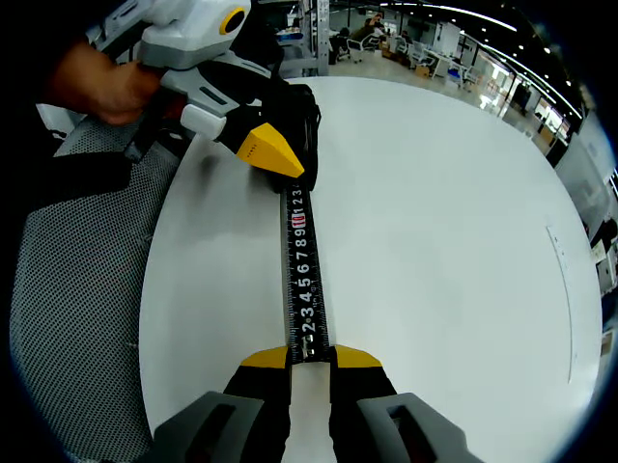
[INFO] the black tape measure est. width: 2.0 centimetres.
